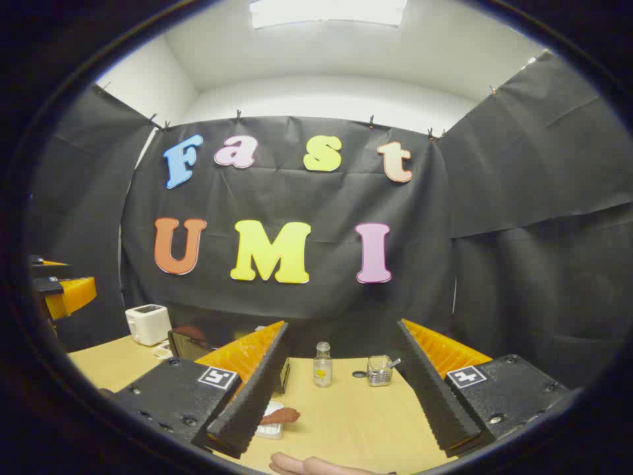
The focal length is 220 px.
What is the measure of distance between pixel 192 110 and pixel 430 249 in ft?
6.657

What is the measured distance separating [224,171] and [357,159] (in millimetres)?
712

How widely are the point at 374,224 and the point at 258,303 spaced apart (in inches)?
26.05

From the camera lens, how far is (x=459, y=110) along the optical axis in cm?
157.7

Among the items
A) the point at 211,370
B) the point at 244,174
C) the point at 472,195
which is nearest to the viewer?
the point at 211,370

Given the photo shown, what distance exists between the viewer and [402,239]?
0.937 metres

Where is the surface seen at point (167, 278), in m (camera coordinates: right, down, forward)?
(-0.726, 0.212, 0.817)

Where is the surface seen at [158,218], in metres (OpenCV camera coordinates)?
(-0.825, -0.117, 0.864)

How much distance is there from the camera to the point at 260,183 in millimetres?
997

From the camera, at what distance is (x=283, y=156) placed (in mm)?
1037

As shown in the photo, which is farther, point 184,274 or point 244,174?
point 244,174

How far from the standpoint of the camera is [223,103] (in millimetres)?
1223

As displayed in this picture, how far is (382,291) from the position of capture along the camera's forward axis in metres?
0.890

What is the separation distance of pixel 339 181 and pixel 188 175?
2.678ft

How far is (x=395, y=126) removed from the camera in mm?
1125

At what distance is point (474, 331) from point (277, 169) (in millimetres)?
1283

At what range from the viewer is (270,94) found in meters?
1.333

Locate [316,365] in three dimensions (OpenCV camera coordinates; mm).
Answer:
(-13, 449, 545)

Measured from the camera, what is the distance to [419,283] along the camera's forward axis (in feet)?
2.915

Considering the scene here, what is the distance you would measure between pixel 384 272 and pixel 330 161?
67.6cm

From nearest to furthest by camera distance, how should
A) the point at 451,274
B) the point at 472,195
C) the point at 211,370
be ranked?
the point at 211,370 → the point at 472,195 → the point at 451,274

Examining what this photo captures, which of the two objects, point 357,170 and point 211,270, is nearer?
point 211,270

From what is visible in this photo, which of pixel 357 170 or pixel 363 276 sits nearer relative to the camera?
pixel 363 276
